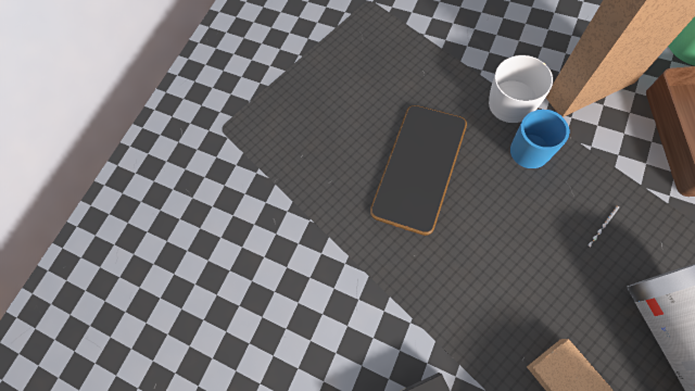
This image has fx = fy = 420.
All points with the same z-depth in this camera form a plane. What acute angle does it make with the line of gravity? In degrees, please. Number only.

69

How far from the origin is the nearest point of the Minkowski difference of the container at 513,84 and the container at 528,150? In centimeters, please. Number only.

1.2

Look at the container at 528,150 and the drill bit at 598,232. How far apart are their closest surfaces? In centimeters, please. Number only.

8.3

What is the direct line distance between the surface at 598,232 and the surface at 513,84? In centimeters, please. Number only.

19.8

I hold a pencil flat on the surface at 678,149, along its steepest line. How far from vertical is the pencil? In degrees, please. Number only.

0

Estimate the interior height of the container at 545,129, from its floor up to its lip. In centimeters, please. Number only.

4.7

